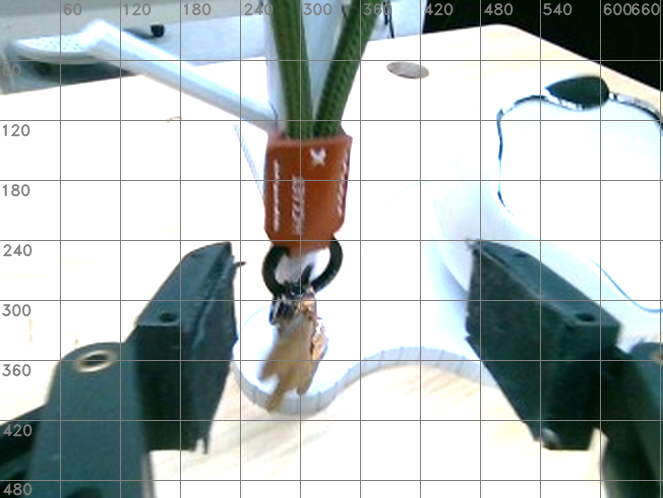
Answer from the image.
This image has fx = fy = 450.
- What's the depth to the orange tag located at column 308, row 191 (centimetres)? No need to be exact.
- 13 centimetres.
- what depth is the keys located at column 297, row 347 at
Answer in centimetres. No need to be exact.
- 16 centimetres.
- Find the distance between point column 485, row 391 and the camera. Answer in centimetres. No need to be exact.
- 23 centimetres.
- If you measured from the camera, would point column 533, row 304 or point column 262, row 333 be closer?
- Point column 533, row 304.
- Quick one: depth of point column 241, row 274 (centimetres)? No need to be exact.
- 27 centimetres.
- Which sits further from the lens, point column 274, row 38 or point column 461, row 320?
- Point column 461, row 320.
